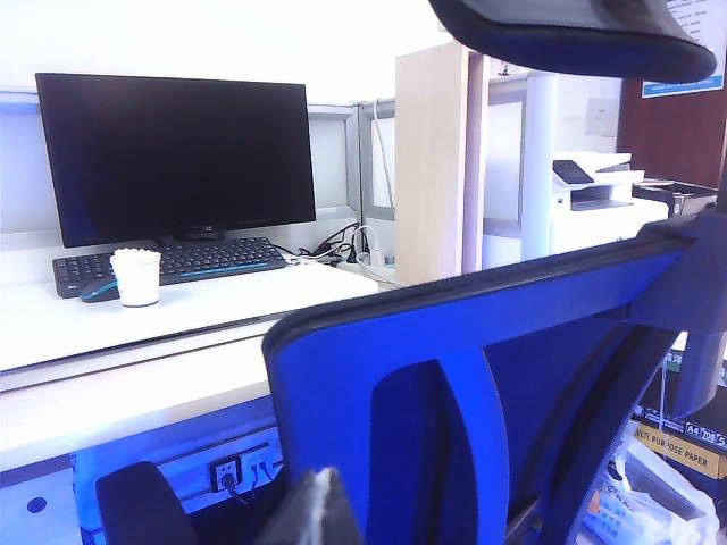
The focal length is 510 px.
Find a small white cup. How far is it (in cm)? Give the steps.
Pixel: (138, 277)
Opposite edges: (135, 249), (135, 307)
Size in pixels = 307 − 249 = 58 px
Real size ≈ 10.0 cm
Depth = focal length × real size ÷ size in pixels = 510 × 10.0 ÷ 58 = 87.9 cm
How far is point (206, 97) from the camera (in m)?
1.158
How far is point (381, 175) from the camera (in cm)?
150.5
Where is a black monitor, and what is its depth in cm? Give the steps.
Pixel: (172, 154)
Opposite edges: (170, 79), (182, 235)
Size in pixels = √((182 − 170)² + (235 − 79)²) = 156 px
Real size ≈ 34.1 cm
Depth = focal length × real size ÷ size in pixels = 510 × 34.1 ÷ 156 = 111.5 cm
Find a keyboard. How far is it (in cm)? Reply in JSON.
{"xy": [172, 262], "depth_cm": 111.7}
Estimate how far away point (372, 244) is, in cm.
147.5
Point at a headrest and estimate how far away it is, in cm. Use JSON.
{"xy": [579, 34], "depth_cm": 29.3}
